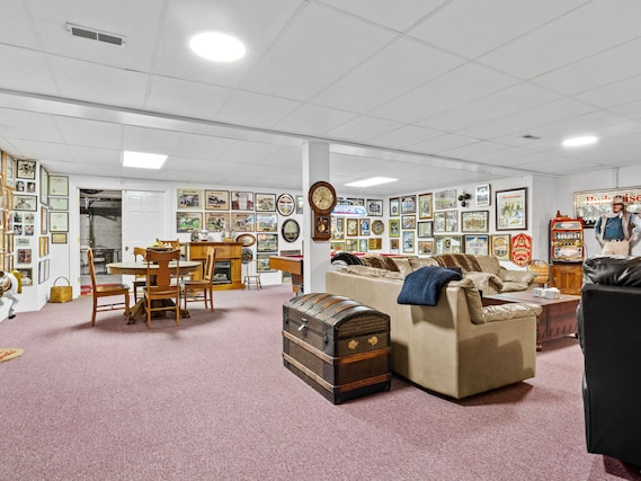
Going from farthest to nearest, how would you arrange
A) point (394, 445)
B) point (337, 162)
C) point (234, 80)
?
point (337, 162), point (234, 80), point (394, 445)

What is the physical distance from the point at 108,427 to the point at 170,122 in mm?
2995

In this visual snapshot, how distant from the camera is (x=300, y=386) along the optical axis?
315cm

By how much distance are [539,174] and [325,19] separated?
7038mm

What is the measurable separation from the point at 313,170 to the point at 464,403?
130 inches

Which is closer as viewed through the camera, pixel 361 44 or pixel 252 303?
pixel 361 44

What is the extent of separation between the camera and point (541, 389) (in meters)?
3.10

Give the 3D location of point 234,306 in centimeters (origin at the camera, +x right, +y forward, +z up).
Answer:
(-147, 673, -114)

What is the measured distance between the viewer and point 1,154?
5.67m

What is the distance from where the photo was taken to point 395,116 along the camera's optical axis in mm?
4267

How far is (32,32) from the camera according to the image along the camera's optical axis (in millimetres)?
2460

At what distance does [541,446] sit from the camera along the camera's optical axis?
2.25 meters

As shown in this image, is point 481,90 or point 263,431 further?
point 481,90

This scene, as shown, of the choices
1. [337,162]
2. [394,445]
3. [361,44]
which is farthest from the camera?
[337,162]

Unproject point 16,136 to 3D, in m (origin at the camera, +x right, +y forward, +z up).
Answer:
(-3.87, 4.94, 1.32)

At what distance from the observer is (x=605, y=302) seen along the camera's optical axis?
6.41ft

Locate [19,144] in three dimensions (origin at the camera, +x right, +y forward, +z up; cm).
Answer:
(-414, 535, 132)

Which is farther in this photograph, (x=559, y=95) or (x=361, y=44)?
(x=559, y=95)

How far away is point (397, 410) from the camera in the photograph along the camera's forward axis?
8.93ft

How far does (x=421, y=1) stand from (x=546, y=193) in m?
7.20

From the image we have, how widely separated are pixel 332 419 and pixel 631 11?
3060 mm

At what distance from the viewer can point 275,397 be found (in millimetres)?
2952

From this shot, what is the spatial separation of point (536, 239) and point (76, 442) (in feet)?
27.0
